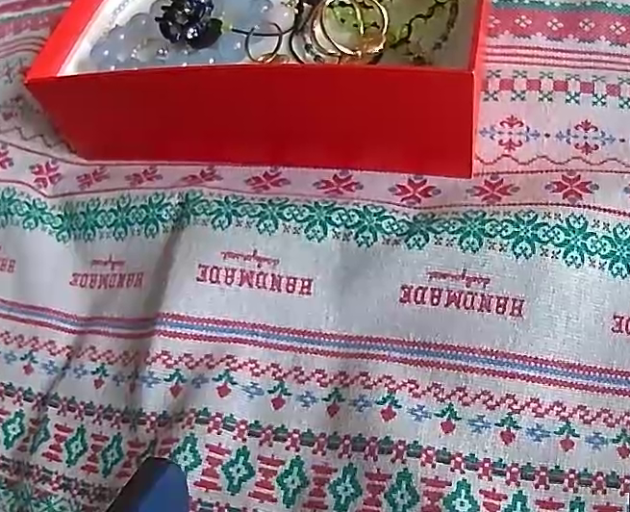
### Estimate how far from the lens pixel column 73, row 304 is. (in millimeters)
236

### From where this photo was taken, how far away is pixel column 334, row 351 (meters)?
0.202

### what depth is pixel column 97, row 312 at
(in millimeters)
230

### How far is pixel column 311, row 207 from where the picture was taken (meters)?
0.210

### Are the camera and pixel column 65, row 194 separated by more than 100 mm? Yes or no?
yes

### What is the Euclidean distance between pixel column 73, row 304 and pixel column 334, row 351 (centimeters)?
11.5

